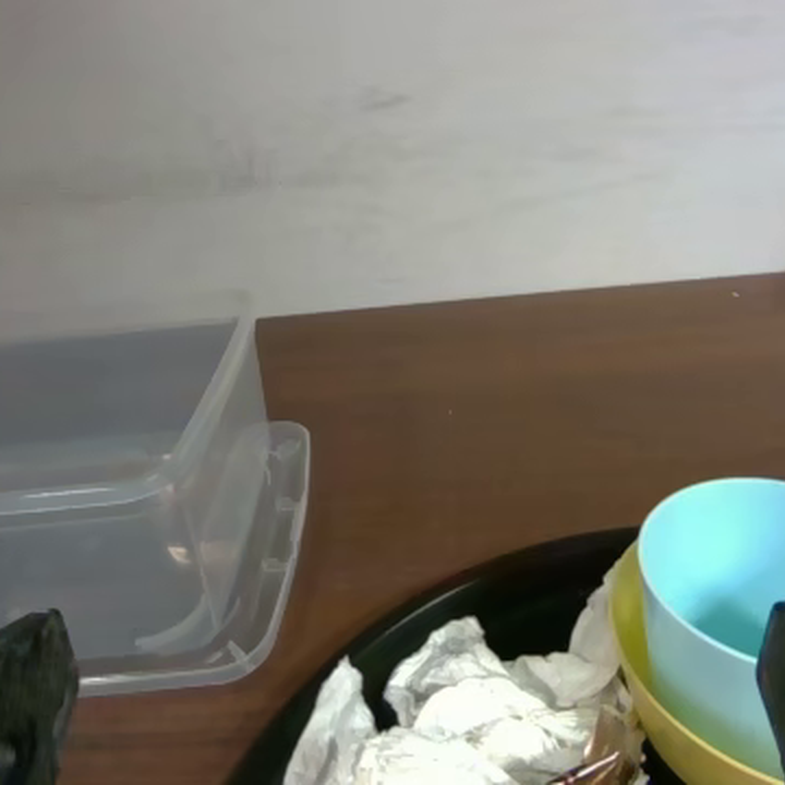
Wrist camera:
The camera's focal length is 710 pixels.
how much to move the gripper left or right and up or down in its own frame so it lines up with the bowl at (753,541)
You'd move 127 mm right and 98 mm down.
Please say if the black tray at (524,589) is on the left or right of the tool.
Looks like right.
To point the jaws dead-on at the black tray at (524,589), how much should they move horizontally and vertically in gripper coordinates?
You'd move 45 mm right and 145 mm down.
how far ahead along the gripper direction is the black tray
175 mm forward.
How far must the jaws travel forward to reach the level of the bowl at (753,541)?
Looks like 148 mm.
